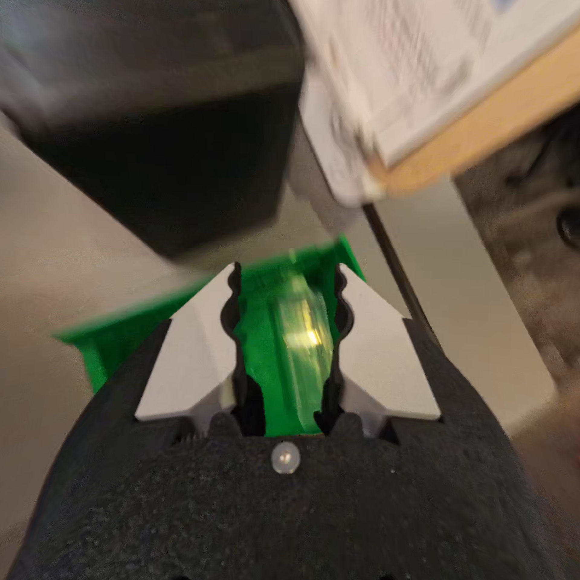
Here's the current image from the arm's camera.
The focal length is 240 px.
what is distance of the spot at pixel [452, 20] to the camera
approx. 19.0 centimetres
Could you figure out which of the spot at pixel [253, 519] and the spot at pixel [224, 307] is farther away?
the spot at pixel [224, 307]
What is the depth value of the spot at pixel [43, 229]?
approx. 30.5 centimetres
What is the true 3D distance from the spot at pixel [452, 20] to the spot at pixel [43, 229]?
approx. 47.0 centimetres
camera to the spot at pixel [231, 304] distance pls
approx. 10.2 centimetres
How far apart, point to point, are the spot at pixel [231, 304] and the spot at pixel [224, 307]?
approx. 0.4 centimetres
If I'm looking through this camera, how far away is the spot at pixel [452, 348]?
approx. 36.8 centimetres
